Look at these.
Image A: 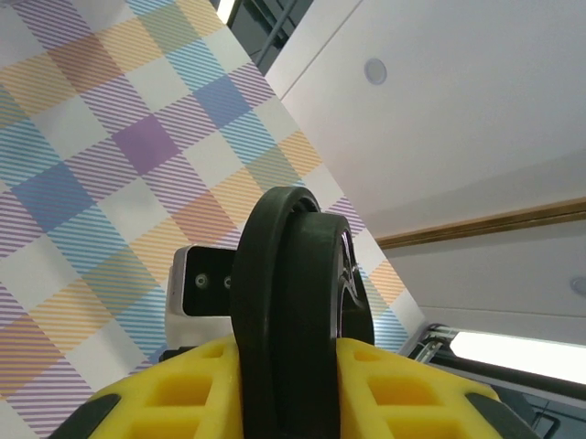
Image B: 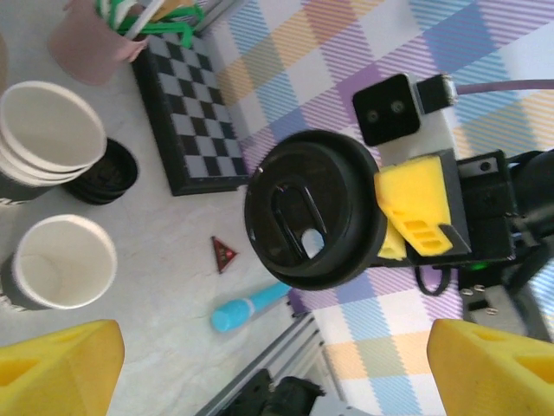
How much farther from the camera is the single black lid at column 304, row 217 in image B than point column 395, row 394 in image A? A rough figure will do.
0.1 m

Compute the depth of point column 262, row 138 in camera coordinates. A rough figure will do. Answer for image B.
0.8 m

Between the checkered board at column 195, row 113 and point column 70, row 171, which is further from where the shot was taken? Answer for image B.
the checkered board at column 195, row 113

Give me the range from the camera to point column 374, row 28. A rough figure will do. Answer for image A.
1.8 m

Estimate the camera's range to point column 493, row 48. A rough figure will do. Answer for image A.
1.4 m

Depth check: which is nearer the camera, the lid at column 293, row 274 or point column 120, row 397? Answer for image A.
point column 120, row 397

